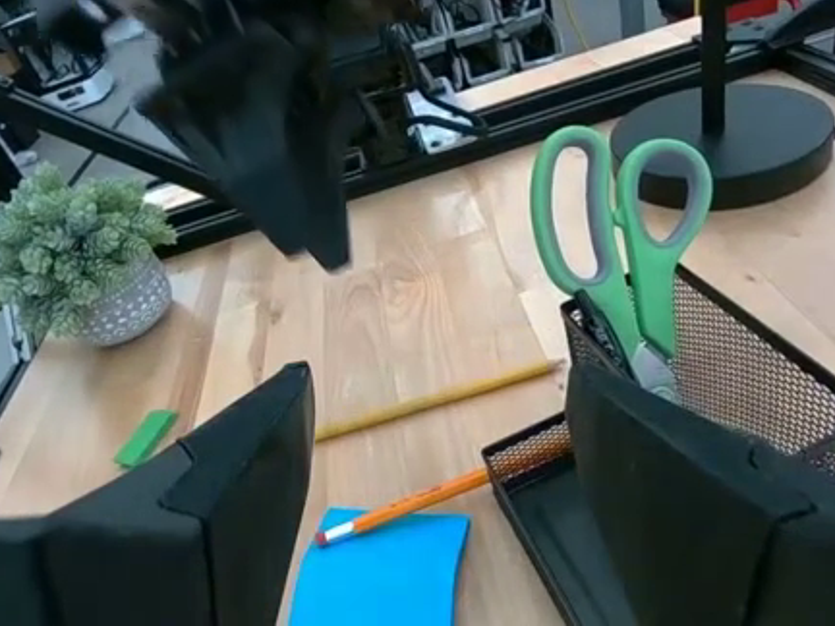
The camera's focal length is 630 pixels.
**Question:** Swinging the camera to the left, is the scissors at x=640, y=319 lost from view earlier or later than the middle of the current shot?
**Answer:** Earlier.

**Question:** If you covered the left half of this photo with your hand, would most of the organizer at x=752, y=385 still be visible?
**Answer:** Yes.

